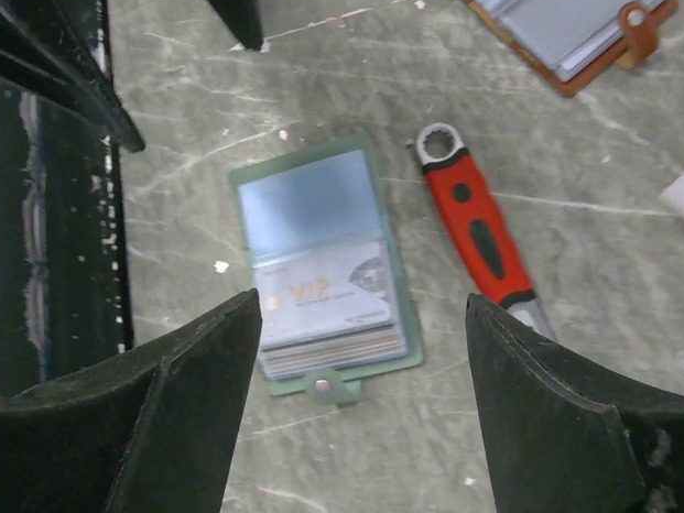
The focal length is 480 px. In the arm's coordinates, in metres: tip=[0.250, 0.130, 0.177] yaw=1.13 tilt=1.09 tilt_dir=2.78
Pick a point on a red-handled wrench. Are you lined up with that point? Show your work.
Red-handled wrench: at (468, 209)
Spot straight below the gripper: (405, 328)
Gap right in the image ~ 0.041 m
Gap up in the image ~ 0.075 m
Image right, in the arm's axes = (cos(yaw), sin(yaw)) = (cos(1.13), sin(1.13)) = (0.427, 0.904)
Image up, in the arm's axes = (-sin(yaw), cos(yaw)) = (-0.904, 0.427)
Move = gap right * image right + gap up * image up = 0.041 * (0.427, 0.904) + 0.075 * (-0.904, 0.427) = (-0.050, 0.069) m
New position = tip + move = (0.250, 0.130) + (-0.050, 0.069) = (0.200, 0.199) m
Distance to move = sqrt((-0.050)**2 + 0.069**2) = 0.085 m
Lined up (within 0.02 m)? 0.085 >= 0.02, so no
